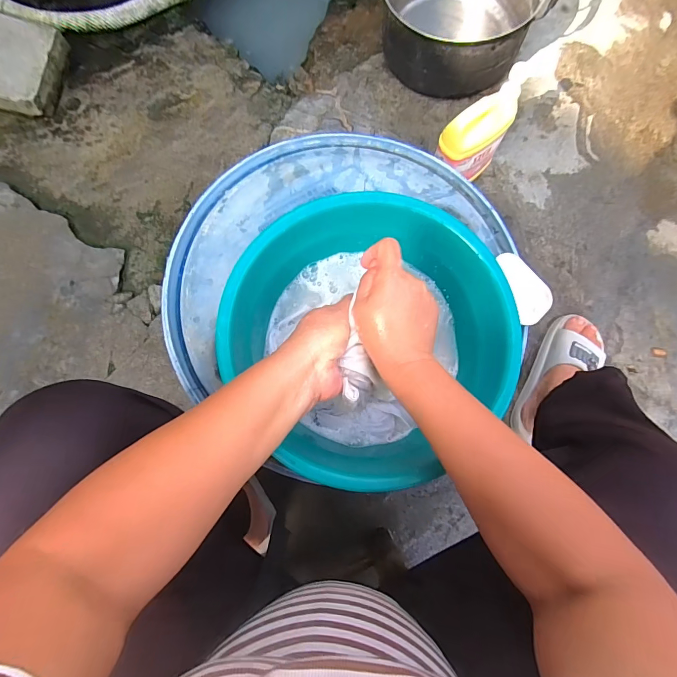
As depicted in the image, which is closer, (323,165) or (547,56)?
(323,165)

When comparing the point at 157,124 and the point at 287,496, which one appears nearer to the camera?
the point at 287,496

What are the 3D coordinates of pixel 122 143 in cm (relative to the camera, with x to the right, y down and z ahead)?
(-46.8, -42.2, 82.9)

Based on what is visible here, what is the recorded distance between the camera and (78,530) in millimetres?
246

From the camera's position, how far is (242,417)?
313 mm

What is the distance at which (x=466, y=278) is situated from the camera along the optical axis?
49.8 cm

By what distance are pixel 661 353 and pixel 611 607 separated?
0.74 m

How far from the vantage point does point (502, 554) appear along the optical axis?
12.29 inches

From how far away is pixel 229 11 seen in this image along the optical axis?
958 mm

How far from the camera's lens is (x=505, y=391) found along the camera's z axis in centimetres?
45.0

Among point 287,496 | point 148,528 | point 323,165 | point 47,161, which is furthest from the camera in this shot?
point 47,161

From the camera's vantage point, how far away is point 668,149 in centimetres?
82.6

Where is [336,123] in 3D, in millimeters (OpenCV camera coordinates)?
(-4, -485, 864)

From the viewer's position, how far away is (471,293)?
0.50 metres

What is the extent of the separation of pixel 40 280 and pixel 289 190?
0.55 m

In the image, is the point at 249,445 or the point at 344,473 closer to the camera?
the point at 249,445

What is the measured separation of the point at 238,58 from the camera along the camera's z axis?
0.90 meters

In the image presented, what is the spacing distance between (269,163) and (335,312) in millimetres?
369

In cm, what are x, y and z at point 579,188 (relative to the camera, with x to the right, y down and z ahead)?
(52.0, -32.5, 82.6)

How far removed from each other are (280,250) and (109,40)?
78.2cm

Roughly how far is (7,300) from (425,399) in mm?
846

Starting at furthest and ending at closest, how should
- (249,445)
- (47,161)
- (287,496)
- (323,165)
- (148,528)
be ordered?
(47,161)
(287,496)
(323,165)
(249,445)
(148,528)

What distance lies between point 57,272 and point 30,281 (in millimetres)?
52
